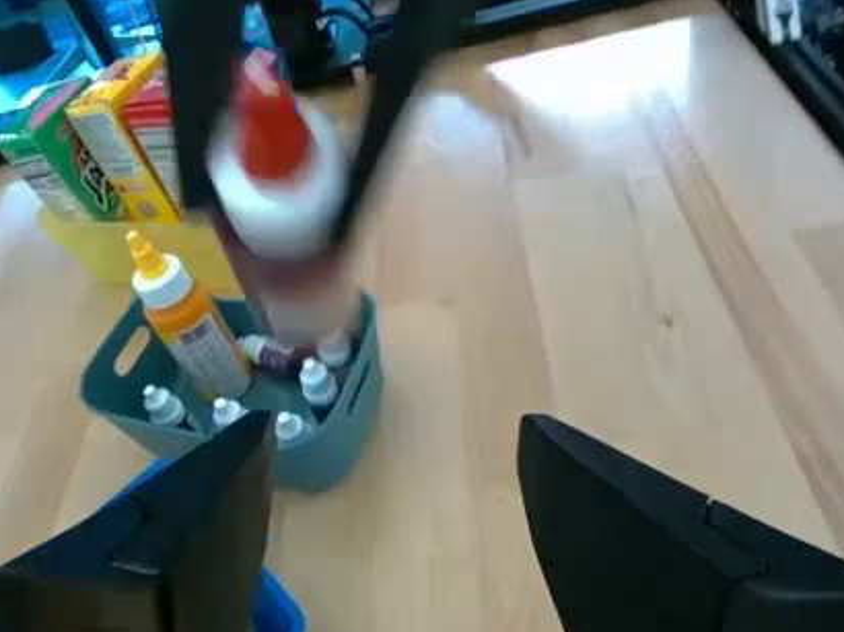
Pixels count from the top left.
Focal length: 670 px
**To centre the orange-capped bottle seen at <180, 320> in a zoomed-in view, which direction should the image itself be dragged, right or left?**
Right.

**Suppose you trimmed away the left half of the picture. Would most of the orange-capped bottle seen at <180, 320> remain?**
No.

